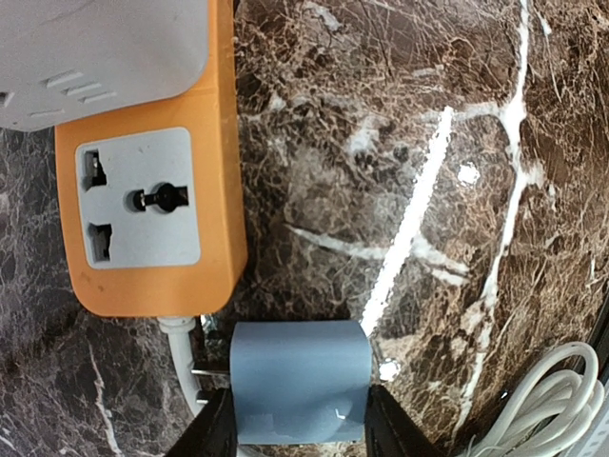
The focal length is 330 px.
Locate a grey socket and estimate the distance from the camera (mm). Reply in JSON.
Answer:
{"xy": [138, 197], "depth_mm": 79}

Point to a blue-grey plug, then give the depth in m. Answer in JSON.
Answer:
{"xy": [297, 382], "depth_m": 0.088}

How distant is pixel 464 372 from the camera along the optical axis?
0.123 meters

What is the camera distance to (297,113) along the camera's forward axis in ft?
0.339

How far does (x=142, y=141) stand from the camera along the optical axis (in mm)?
72

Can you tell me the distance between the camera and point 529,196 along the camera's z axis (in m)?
0.112

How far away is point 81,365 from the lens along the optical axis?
0.113 m

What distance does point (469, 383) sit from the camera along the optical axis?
0.124 meters

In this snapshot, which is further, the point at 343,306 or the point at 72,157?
the point at 343,306

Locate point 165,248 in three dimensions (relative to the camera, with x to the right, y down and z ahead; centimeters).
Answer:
(-3.3, 0.5, 7.7)

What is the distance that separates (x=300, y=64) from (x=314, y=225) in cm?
5.5

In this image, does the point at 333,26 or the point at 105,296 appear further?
the point at 333,26

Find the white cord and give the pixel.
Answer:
(182, 357)

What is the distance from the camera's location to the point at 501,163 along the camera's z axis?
109mm

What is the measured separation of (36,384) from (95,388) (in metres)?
0.040

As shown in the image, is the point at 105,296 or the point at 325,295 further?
the point at 325,295

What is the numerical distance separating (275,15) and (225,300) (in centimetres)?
9.5

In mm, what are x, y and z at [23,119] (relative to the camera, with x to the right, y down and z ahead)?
(-60, -24, 51)

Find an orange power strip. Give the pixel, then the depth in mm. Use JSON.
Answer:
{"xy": [153, 219], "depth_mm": 76}

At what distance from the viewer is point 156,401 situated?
11.7cm

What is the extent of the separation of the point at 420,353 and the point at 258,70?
0.401 ft
